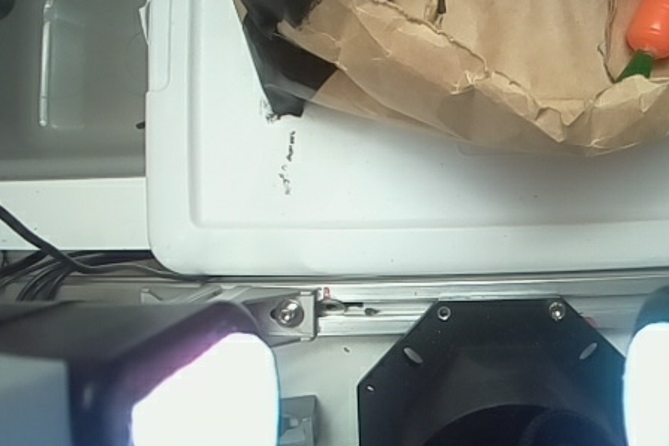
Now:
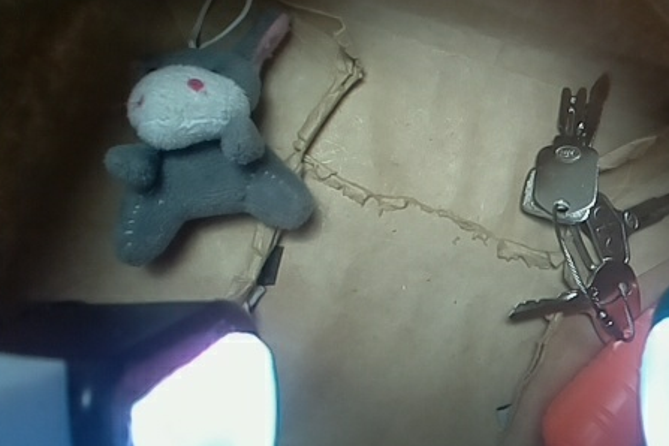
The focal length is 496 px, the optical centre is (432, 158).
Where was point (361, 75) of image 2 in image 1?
out of view
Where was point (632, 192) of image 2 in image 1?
out of view
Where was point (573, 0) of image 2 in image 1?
out of view
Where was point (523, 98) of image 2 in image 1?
out of view
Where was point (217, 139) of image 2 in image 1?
out of view
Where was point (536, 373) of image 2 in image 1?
[615, 19]
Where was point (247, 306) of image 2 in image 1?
[435, 26]
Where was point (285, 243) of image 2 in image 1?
out of view
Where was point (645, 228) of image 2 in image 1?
out of view
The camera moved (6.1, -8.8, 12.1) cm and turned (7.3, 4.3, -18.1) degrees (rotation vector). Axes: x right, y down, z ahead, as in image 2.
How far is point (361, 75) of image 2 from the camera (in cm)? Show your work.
Same point in image 1: out of view, so can't triangulate
Depth by eye ≈ 18.7 cm
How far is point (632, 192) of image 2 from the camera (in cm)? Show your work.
Same point in image 1: out of view, so can't triangulate
Depth by eye ≈ 18.6 cm
